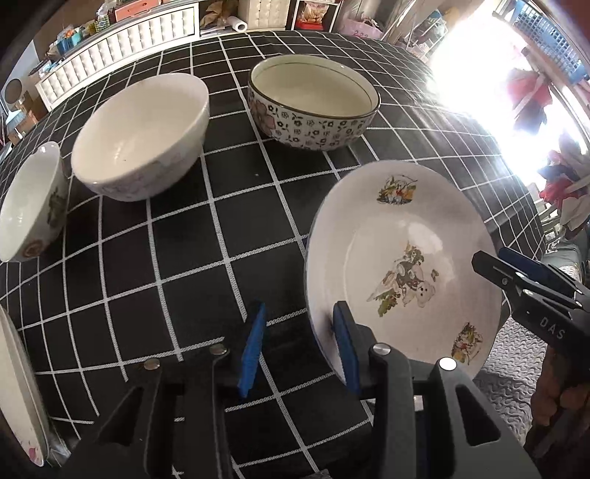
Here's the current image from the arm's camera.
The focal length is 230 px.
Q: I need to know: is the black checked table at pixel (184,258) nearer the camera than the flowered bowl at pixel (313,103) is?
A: Yes
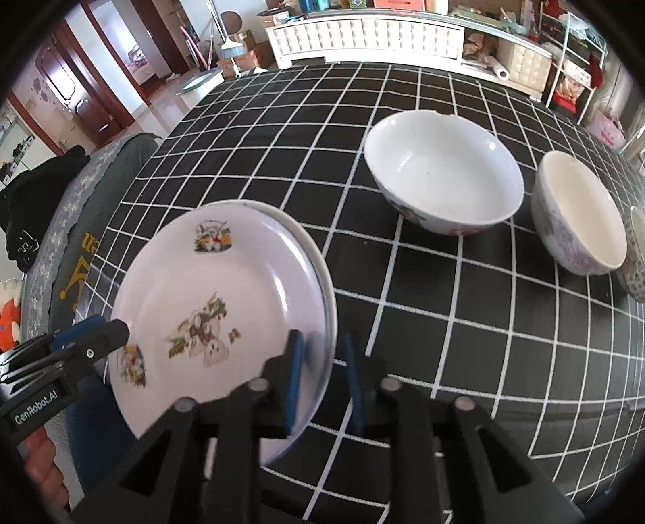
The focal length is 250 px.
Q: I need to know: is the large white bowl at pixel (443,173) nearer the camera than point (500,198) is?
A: No
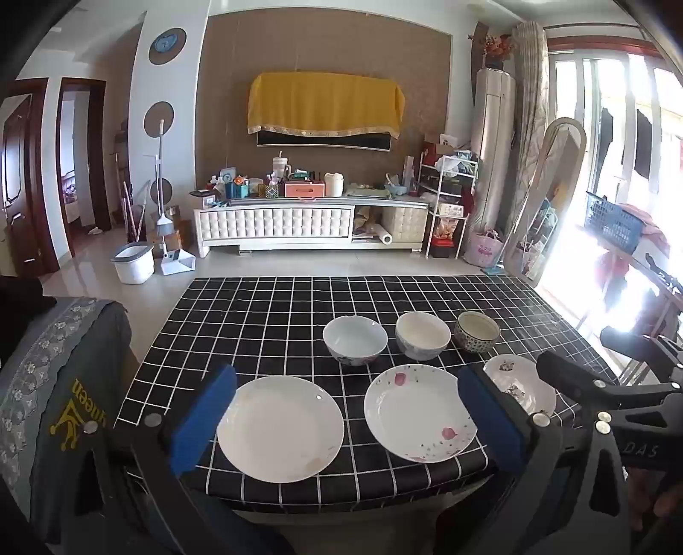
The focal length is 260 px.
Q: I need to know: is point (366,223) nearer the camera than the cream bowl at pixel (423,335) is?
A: No
